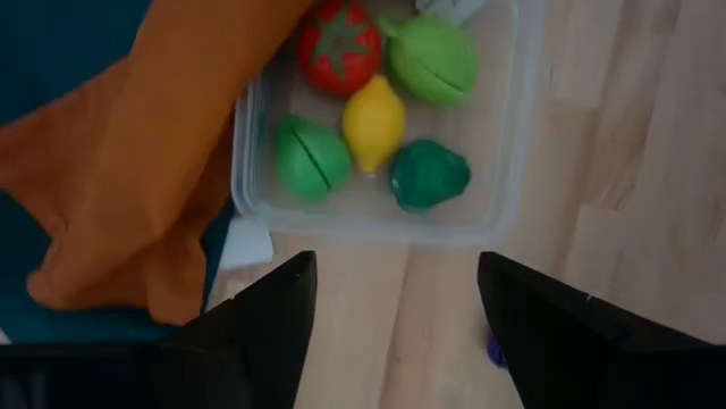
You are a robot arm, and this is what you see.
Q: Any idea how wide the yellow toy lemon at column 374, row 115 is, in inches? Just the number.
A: 2
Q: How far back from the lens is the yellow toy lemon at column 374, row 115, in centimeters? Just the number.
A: 23
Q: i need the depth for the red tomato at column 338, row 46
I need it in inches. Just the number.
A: 9
